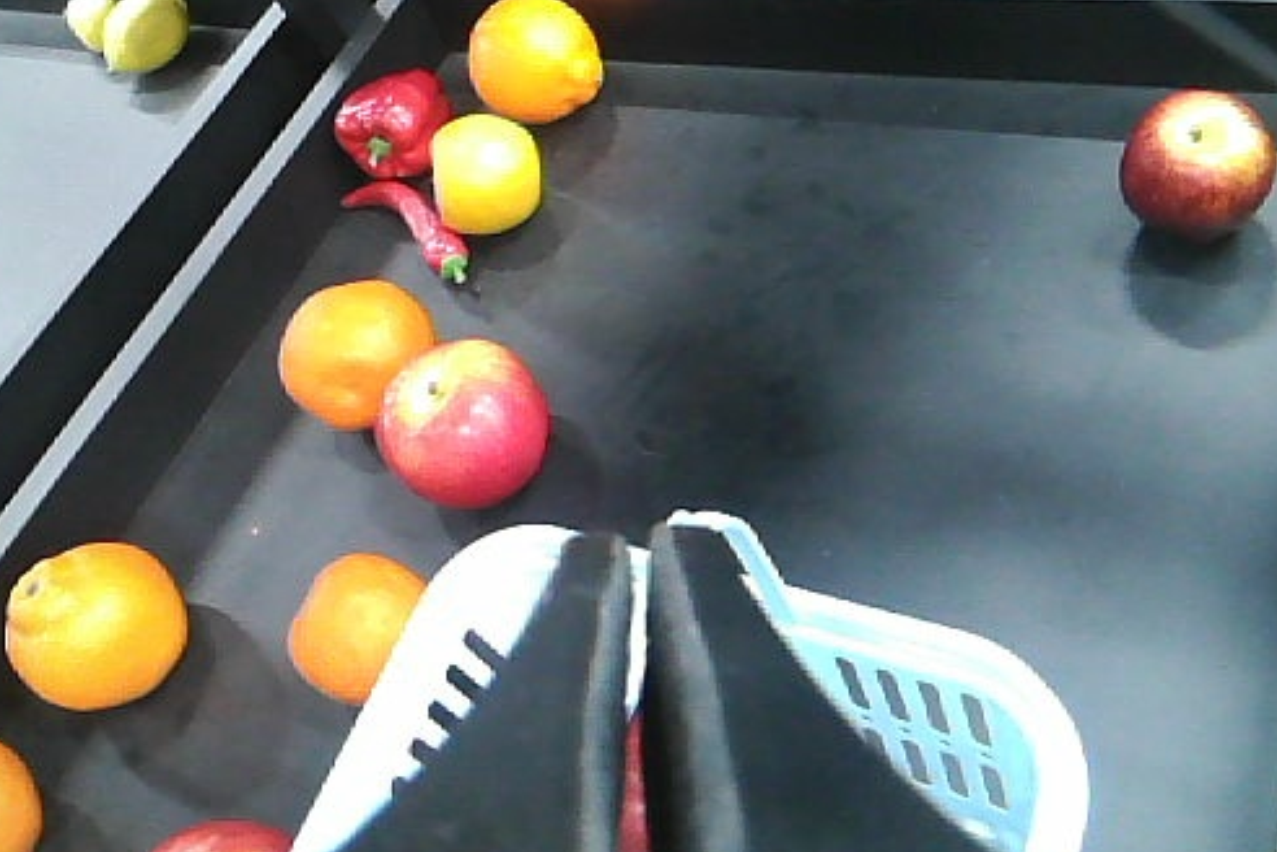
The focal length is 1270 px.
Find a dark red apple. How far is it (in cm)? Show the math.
Pixel: (1200, 157)
Edge pixels: (1146, 114), (1249, 217)
Apparent span = √((1249 − 1146)² + (217 − 114)²) = 146 px
Actual span ≈ 7.4 cm
Depth = focal length × actual span / apparent span = 1270 × 7.4 / 146 = 64.4 cm
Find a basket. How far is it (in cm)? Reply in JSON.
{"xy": [964, 720], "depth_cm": 47.9}
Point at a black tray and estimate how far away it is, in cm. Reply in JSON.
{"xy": [831, 292], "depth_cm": 77.2}
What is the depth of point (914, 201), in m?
0.794
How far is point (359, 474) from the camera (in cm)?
81.1
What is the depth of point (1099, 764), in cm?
56.1
